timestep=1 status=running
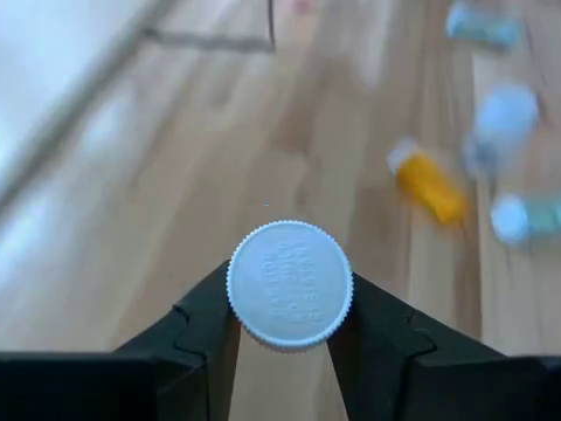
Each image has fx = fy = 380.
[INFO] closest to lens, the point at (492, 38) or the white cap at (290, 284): the white cap at (290, 284)
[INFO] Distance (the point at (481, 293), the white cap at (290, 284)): 22.1 cm
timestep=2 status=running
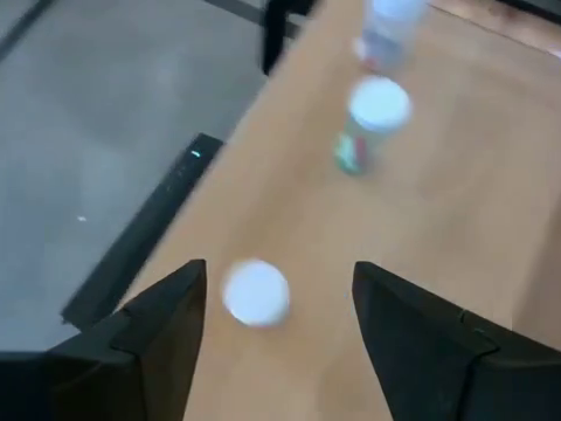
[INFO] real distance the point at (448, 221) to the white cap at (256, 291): 12.4 cm
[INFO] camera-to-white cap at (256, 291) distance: 20.0 cm
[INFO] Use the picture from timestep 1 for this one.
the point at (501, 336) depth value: 23.8 cm
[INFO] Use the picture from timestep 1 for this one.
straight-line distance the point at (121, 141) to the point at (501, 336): 34.2 cm
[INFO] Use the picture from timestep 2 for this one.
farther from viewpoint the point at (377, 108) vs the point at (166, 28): the point at (166, 28)
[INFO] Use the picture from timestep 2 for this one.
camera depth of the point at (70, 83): 131.7 cm
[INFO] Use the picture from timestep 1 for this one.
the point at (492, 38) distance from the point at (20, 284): 49.3 cm
